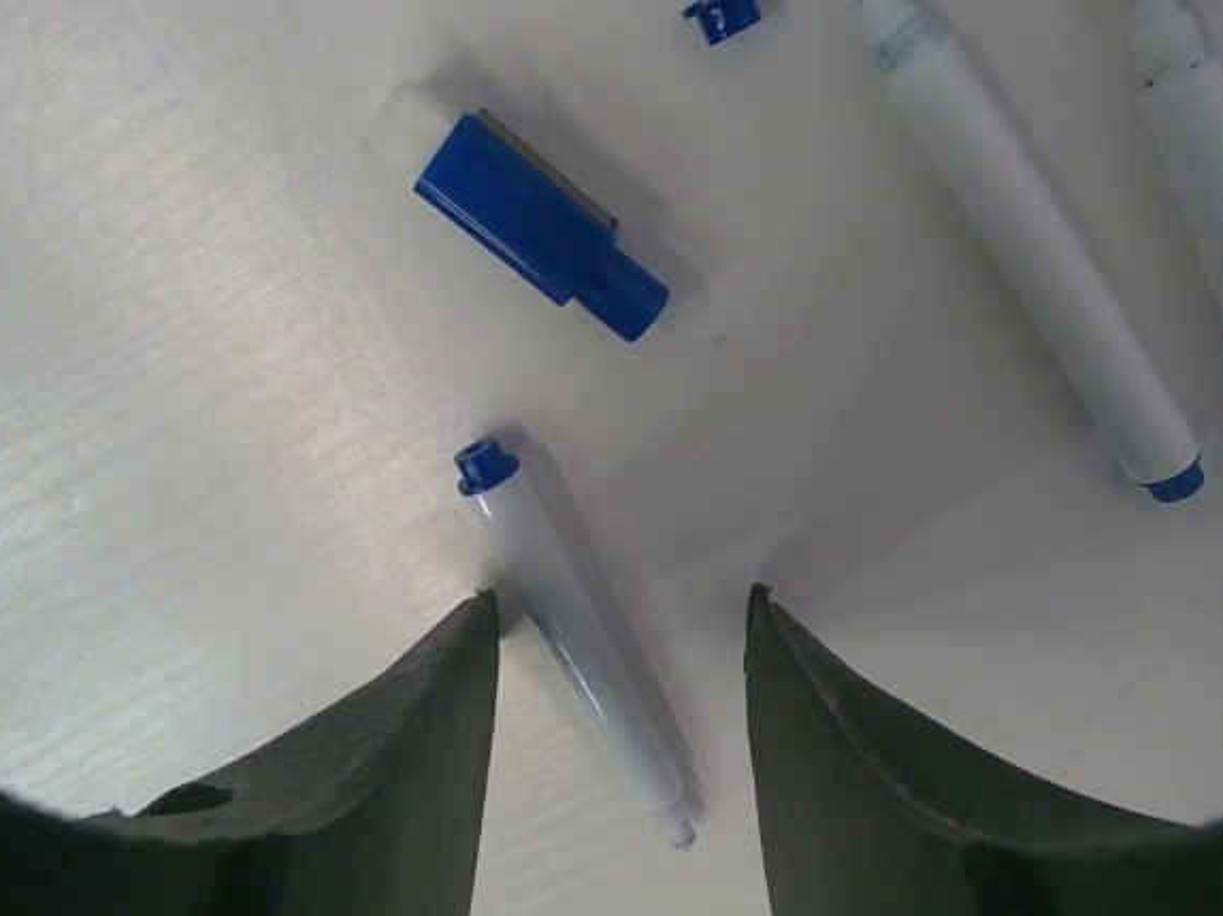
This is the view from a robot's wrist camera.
Which is at less depth: the dark blue pen cap or the white pen?
The dark blue pen cap
What would the dark blue pen cap measure tip to tip?
Approximately 3.3 centimetres
What's the dark blue pen cap's width?
Approximately 1.2 centimetres
How far is the white pen at (584, 627) away from the dark blue pen cap at (542, 224)?
Approximately 6.6 centimetres
